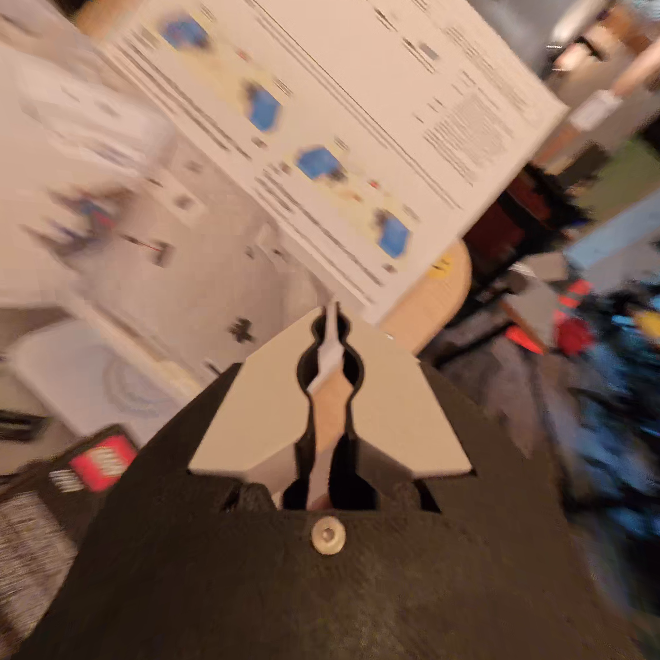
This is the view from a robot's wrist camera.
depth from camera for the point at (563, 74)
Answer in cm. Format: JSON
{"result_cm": 505.7}
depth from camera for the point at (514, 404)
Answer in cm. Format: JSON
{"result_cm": 219.5}
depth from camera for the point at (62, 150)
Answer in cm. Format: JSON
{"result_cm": 19.2}
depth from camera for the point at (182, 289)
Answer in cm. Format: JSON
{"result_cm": 20.7}
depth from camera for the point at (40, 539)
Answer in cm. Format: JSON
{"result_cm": 12.6}
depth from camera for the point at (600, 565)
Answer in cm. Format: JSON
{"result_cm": 177.0}
